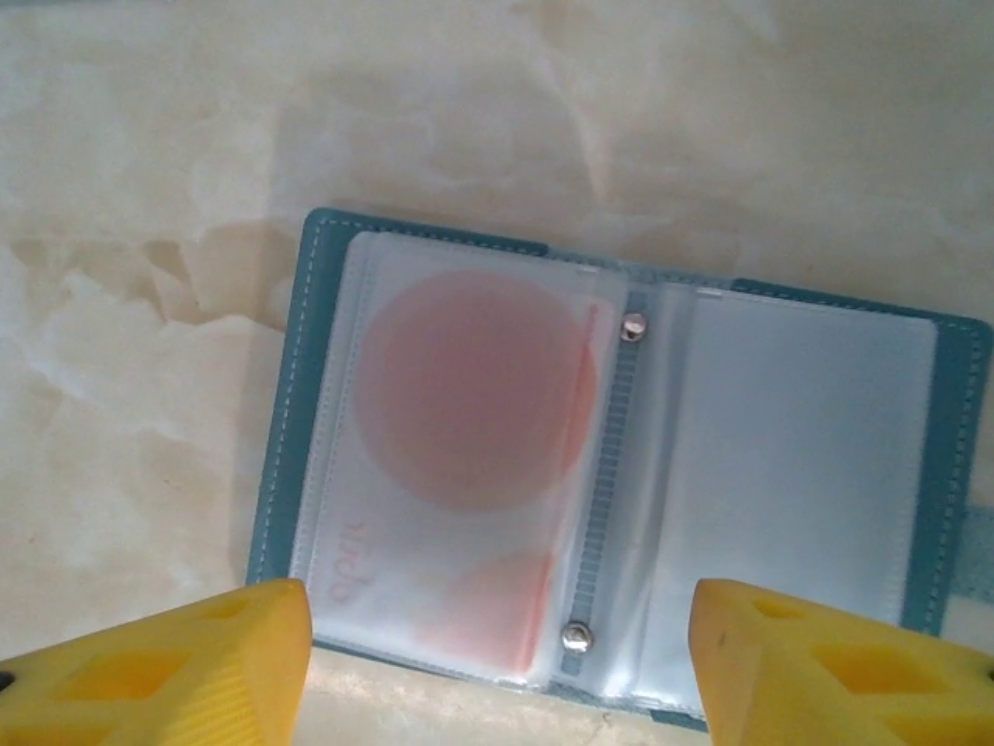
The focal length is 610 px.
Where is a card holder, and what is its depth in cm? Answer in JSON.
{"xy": [530, 439], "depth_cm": 13.7}
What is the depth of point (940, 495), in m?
0.134
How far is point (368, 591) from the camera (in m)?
0.140
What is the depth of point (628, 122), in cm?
14.7
